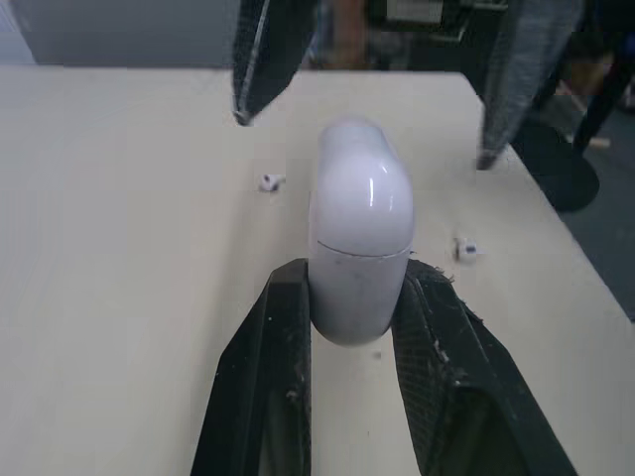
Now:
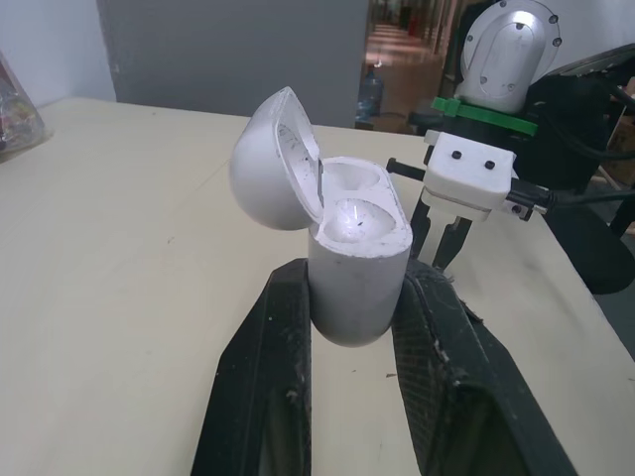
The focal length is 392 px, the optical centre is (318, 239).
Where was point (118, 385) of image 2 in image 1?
[82, 391]
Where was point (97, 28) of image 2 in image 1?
out of view
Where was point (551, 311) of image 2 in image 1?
[525, 239]
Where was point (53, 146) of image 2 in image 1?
out of view
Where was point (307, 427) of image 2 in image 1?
on the gripper
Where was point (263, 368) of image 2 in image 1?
on the gripper
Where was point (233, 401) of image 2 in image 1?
on the gripper
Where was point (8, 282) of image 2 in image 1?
out of view
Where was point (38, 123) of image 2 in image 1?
out of view
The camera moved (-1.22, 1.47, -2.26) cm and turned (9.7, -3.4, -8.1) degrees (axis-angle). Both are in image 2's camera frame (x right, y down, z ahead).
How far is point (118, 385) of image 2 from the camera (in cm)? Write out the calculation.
Same point in image 1: (82, 391)
Lens distortion: small
Without the rotation = (82, 391) rotated by (-9.7, 3.4, 8.1) degrees = (72, 430)
Parallax in x = 72 - 118 = -46 px
Pixels from centre = 72 - 318 = -246 px
Depth = (focal length * move right - pixels from centre * move ahead) / parallax = (392 * (-1.22) - (-246) * (-2.26)) / (-46) = (-478.24 - 555.96) / (-46) = -1034.2 / (-46) = 22.5 cm
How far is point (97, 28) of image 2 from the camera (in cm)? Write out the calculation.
Same point in image 1: out of view, so can't triangulate
Depth: about 77.3 cm
